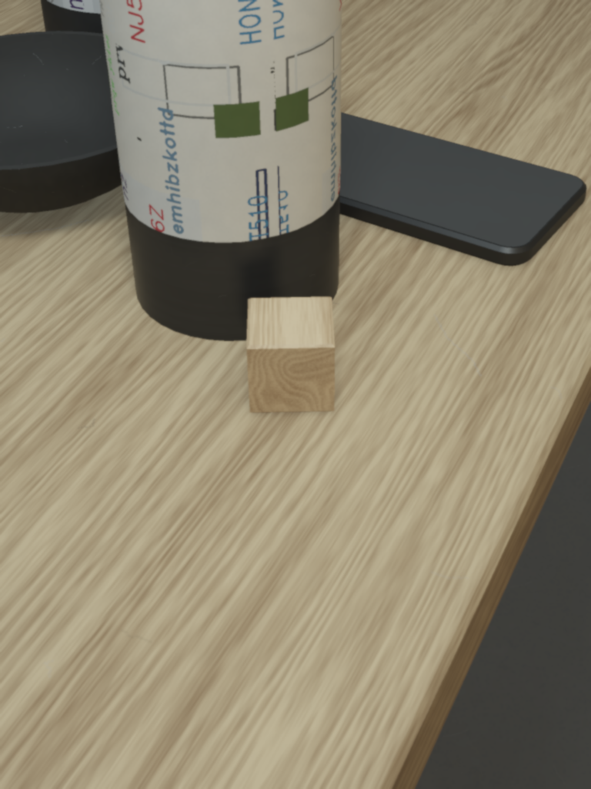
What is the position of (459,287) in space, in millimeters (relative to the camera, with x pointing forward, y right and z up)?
(421, 60, 40)

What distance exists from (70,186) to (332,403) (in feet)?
0.477

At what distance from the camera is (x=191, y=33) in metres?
0.328

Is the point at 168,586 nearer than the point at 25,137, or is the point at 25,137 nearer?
the point at 168,586

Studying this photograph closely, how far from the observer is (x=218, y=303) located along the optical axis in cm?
38.7

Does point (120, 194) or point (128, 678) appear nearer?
point (128, 678)

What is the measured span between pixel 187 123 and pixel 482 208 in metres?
0.148

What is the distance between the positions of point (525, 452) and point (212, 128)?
0.451ft

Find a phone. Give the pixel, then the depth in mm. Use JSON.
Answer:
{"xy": [452, 192], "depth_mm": 459}

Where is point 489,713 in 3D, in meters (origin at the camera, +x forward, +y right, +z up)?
(1.324, 0.226, -0.370)

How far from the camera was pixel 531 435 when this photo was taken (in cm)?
35.5

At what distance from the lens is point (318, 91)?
1.163 feet

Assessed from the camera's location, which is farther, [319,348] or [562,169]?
[562,169]

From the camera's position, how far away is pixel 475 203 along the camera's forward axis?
452 mm

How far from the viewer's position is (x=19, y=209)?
1.466 feet

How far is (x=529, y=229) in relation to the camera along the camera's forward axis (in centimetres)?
43.6

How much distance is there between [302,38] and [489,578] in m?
0.166

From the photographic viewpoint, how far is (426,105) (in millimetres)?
542
